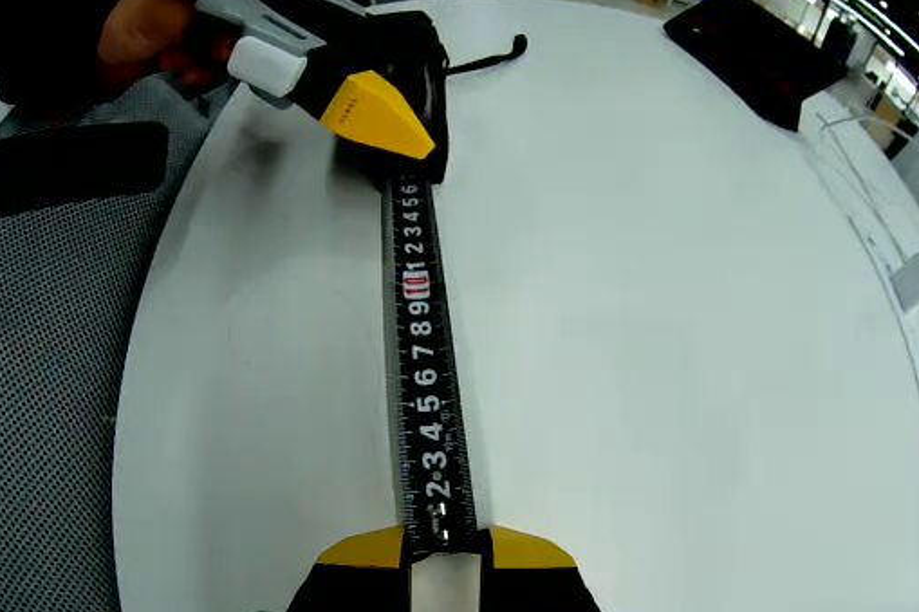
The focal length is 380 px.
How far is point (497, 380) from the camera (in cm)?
15.0
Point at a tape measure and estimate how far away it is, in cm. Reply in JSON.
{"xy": [439, 520], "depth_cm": 10.7}
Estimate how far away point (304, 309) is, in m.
0.17
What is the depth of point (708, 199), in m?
0.19
